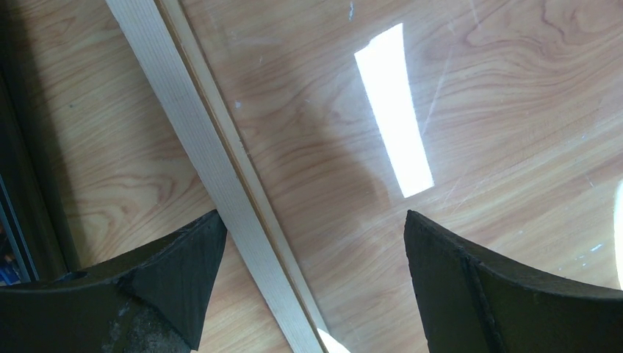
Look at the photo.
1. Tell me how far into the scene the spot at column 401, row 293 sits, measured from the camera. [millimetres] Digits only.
196
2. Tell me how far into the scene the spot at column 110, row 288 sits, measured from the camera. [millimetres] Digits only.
65
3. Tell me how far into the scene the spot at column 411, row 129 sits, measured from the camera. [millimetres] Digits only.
160
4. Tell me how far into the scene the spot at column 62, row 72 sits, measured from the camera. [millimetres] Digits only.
128
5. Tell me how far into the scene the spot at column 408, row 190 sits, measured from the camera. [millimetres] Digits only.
172
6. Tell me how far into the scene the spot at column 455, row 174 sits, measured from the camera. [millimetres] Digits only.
173
